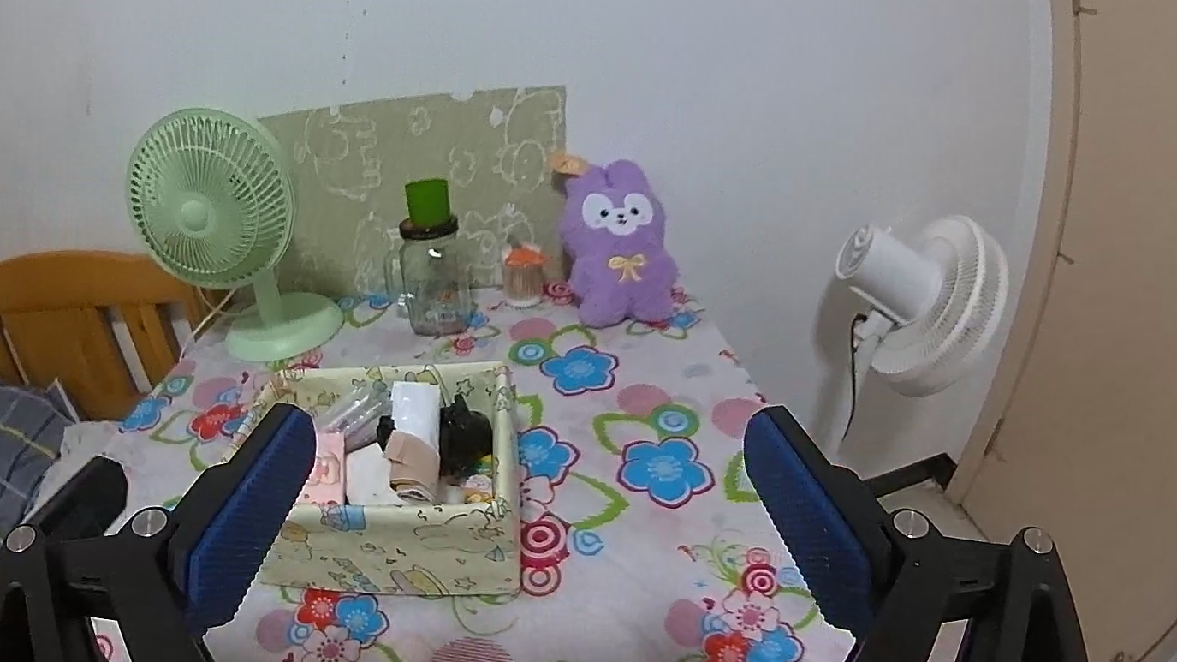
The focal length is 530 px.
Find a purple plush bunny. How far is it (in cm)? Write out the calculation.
Location: (622, 247)
Opposite edges: (571, 253), (663, 236)
Size in pixels = sqrt((663 - 571)^2 + (253 - 236)^2) = 94 px
Physical size: about 11.9 cm
Depth = focal length * physical size / size in pixels = 530 * 11.9 / 94 = 67.1 cm
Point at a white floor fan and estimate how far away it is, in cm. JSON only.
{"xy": [917, 298], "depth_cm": 60.7}
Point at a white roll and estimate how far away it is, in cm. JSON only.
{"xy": [416, 409], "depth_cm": 32.4}
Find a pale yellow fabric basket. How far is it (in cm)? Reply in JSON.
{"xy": [395, 546], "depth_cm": 27.5}
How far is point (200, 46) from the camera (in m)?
0.620
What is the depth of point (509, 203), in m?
0.740
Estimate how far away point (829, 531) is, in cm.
7.0
